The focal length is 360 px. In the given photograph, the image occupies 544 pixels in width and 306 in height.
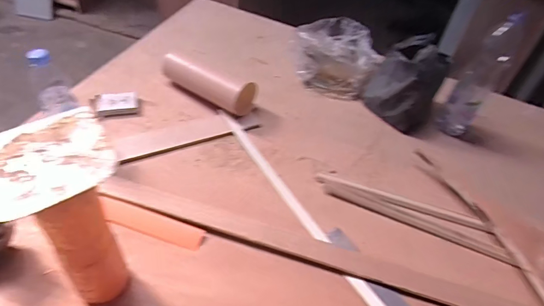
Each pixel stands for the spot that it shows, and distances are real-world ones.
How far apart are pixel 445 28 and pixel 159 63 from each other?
2.004 meters

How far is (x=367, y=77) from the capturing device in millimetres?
1037

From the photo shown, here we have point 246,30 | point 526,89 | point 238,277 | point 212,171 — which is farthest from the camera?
point 526,89

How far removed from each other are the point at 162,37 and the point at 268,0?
3.182 feet

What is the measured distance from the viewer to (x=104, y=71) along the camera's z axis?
981mm

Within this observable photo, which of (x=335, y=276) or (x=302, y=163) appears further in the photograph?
(x=302, y=163)

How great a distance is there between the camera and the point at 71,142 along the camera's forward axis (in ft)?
1.378

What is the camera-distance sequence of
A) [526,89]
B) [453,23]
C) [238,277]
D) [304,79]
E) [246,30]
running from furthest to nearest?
[453,23] > [526,89] > [246,30] > [304,79] > [238,277]

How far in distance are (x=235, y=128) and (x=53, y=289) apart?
50.3 centimetres

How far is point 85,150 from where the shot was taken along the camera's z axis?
1.368 ft

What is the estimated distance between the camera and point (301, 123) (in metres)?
0.962

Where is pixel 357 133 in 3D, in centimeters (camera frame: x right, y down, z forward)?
(21.7, -5.1, 92.0)

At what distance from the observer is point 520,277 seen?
0.682m

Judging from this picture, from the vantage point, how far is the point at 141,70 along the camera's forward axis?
1.029 m

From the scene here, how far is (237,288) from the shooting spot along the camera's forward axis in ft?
2.151

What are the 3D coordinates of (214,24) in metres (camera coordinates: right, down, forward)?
(-0.194, -0.430, 1.220)

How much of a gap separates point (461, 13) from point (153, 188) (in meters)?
2.190

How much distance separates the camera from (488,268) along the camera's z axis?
71.0 cm

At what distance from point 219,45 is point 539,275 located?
1.020 metres

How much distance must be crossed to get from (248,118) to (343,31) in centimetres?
43.1

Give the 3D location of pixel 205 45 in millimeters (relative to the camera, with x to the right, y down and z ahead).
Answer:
(-219, -353, 1187)

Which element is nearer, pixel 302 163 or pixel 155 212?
pixel 155 212

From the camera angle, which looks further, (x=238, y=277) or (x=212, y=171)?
(x=212, y=171)
